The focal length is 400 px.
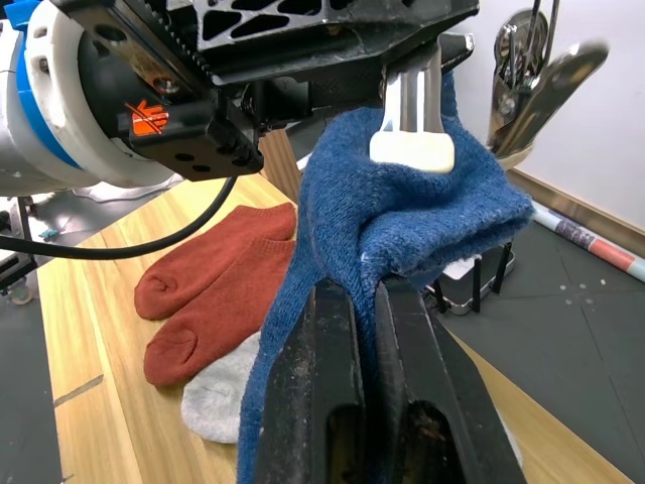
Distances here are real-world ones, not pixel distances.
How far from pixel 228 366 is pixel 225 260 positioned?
129mm

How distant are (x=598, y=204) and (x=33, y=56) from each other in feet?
4.177

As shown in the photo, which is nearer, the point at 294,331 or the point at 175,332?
the point at 294,331

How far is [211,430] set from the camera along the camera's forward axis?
28.6 cm

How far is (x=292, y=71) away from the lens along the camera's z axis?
10.9cm

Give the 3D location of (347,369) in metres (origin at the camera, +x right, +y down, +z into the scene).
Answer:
(0.004, 0.021, 0.062)

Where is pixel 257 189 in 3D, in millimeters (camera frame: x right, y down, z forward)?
(-84, -64, 513)

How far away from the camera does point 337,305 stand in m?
0.077

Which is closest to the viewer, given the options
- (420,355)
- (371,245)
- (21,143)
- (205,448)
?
(420,355)

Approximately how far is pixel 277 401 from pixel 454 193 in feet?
0.250

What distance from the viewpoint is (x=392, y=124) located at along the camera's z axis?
0.111m

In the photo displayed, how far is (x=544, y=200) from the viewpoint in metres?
1.181

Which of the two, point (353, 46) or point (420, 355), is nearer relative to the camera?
point (420, 355)

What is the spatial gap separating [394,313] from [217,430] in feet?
0.862

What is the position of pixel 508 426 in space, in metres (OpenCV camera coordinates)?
(0.122, 0.123, 0.254)

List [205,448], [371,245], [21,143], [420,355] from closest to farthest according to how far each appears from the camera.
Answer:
[420,355], [371,245], [21,143], [205,448]

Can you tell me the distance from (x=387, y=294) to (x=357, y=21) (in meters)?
0.067

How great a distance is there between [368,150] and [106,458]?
0.333m

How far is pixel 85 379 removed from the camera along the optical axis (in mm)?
365

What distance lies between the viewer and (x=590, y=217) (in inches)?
42.00

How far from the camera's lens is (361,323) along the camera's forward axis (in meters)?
0.084

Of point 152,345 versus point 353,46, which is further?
point 152,345

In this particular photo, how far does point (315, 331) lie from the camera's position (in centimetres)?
7.0
